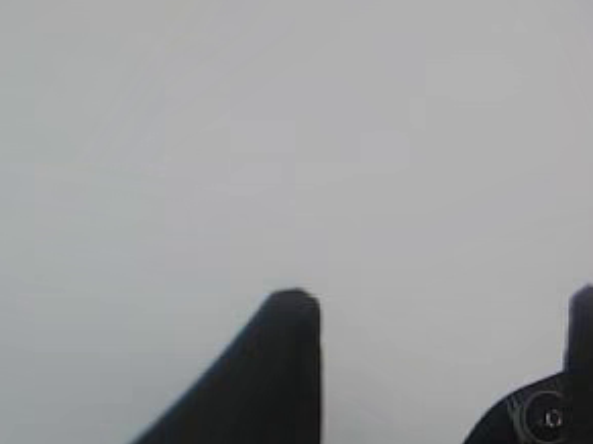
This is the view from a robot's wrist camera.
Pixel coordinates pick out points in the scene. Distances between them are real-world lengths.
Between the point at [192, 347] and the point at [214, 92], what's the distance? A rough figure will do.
10cm

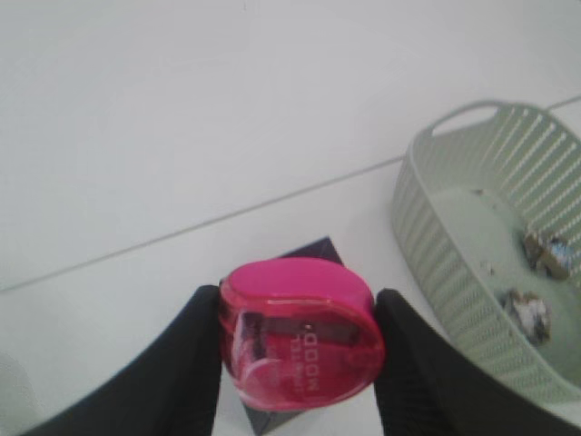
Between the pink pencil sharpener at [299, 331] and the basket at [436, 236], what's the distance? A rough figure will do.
23cm

